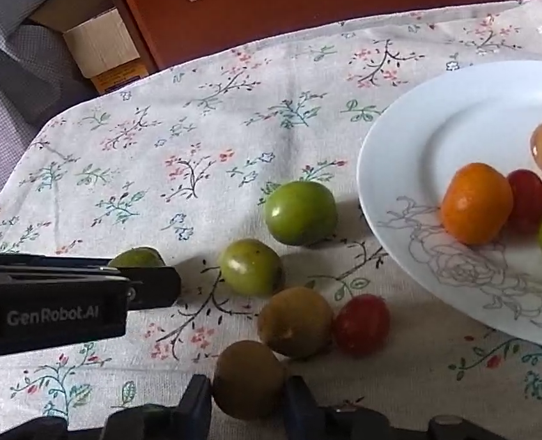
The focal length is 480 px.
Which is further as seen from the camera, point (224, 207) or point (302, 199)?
point (224, 207)

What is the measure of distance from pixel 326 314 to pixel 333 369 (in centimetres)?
2.1

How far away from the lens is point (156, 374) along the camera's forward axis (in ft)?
0.63

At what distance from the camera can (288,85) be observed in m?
0.34

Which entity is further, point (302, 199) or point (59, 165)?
point (59, 165)

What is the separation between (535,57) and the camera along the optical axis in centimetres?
28.0

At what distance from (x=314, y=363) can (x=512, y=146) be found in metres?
0.15

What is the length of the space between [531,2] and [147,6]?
321 mm

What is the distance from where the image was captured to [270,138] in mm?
294

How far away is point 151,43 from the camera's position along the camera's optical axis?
1.313ft

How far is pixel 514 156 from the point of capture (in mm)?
220

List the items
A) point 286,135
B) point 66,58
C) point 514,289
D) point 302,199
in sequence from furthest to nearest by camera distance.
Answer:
point 66,58, point 286,135, point 302,199, point 514,289

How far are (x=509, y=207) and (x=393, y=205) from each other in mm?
54

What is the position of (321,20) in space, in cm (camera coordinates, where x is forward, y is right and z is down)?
(37.3, 4.3, -16.8)

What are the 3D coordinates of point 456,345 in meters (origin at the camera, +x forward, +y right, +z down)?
(0.160, 0.068, 0.044)

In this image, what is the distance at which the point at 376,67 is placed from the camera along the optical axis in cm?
32.2

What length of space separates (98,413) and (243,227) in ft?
0.38

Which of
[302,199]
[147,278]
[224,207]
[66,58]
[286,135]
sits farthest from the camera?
[66,58]

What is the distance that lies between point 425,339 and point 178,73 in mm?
328

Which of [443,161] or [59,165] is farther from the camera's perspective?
[59,165]

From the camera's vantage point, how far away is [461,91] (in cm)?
26.2

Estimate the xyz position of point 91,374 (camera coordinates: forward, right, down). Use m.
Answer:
(0.200, -0.083, 0.070)

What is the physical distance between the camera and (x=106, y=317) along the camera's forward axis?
136mm
